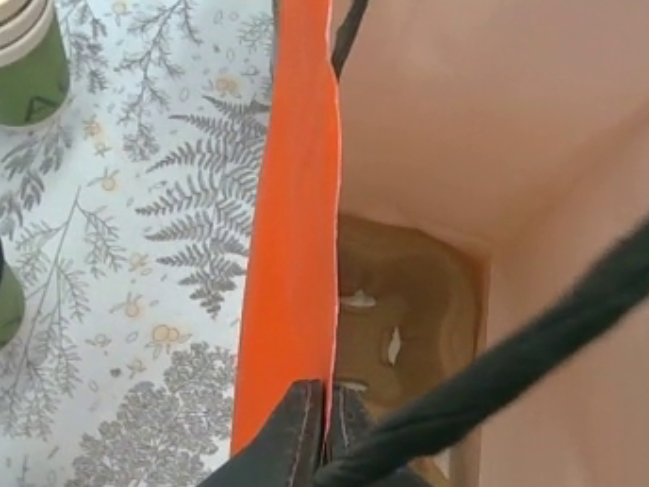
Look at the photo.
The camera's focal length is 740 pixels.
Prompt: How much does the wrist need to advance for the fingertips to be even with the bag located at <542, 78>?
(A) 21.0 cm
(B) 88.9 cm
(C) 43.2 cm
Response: A

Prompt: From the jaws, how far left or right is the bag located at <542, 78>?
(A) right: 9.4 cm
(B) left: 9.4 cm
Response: A

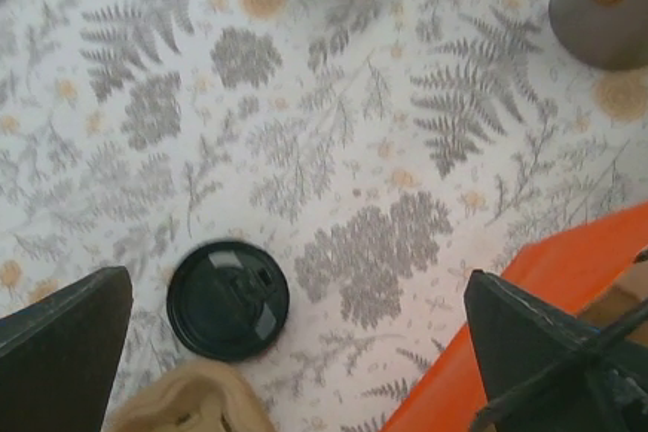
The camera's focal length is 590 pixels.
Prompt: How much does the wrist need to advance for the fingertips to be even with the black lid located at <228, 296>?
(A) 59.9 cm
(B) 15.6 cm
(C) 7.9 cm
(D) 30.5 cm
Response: B

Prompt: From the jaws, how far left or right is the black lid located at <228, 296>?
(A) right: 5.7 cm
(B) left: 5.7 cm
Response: B

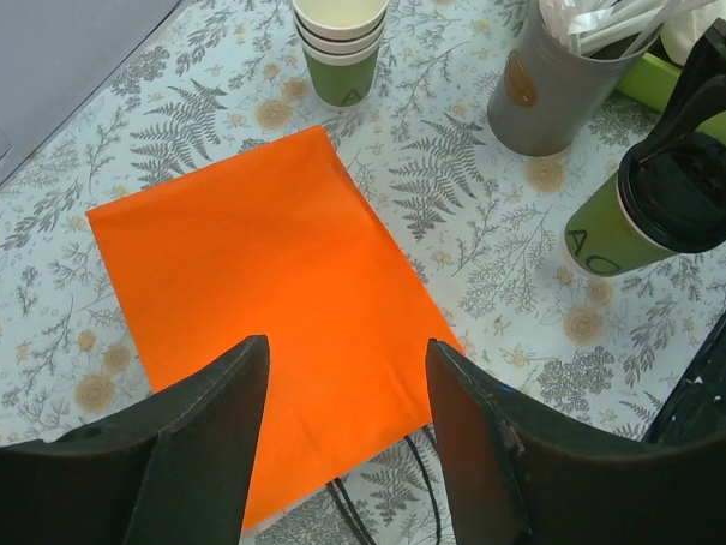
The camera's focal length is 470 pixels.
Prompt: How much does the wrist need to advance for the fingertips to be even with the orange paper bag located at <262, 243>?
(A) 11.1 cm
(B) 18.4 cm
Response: B

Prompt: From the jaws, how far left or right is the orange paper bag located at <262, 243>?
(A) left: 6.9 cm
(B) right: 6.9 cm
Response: A

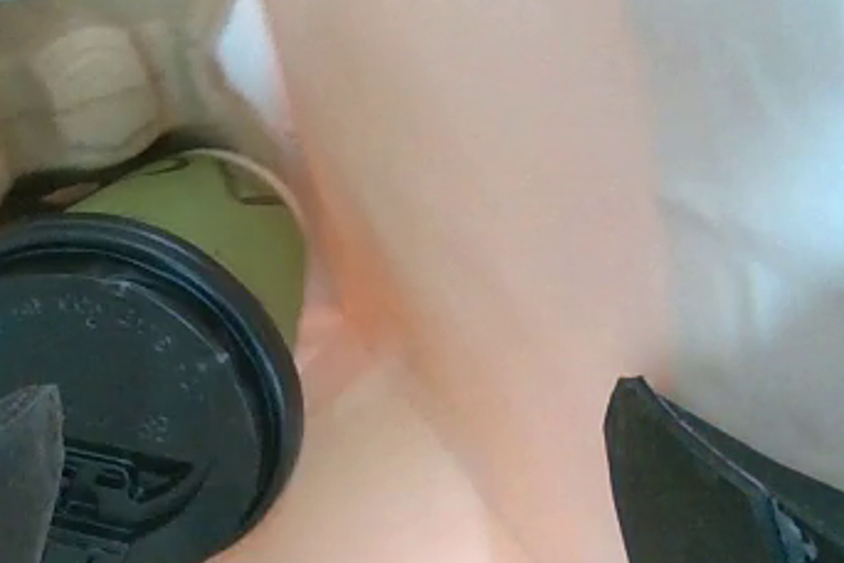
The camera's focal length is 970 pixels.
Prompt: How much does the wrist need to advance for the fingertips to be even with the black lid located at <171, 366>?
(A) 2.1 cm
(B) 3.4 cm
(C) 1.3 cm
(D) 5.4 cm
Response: B

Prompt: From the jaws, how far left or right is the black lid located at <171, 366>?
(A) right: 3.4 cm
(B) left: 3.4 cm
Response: B

